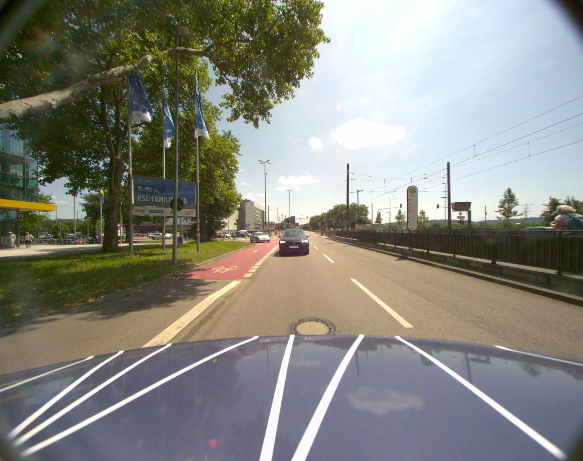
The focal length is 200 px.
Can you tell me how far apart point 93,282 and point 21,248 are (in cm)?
2884

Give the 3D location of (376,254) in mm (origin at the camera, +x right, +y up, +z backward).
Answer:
(5011, -1321, -12293)

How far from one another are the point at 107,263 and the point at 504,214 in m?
52.6

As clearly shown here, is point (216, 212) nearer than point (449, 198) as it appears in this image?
No

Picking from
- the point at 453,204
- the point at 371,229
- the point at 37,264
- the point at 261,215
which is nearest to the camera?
the point at 37,264

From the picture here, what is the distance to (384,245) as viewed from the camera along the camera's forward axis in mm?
12787

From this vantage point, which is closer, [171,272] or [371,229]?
[171,272]

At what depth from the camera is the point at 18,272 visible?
7.69 meters

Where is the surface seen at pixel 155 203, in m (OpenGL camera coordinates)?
(-7.50, 1.57, -11.19)

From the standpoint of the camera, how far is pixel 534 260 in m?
4.77

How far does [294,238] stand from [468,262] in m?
8.73

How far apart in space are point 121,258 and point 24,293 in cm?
591

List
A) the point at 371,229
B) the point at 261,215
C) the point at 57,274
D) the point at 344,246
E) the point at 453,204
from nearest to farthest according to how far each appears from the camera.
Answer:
the point at 57,274, the point at 371,229, the point at 344,246, the point at 453,204, the point at 261,215

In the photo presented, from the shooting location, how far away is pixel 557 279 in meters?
4.34

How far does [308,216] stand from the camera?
72091mm

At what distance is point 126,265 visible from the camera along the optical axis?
8.38 meters

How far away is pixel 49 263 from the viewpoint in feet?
32.4

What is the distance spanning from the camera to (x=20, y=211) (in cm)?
2385

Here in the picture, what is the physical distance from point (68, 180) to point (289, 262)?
20.7 m

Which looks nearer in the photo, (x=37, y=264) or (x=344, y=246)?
(x=37, y=264)

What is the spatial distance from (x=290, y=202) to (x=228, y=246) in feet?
162

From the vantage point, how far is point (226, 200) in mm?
29359

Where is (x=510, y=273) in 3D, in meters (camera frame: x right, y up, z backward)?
(5.87, -1.09, -5.52)
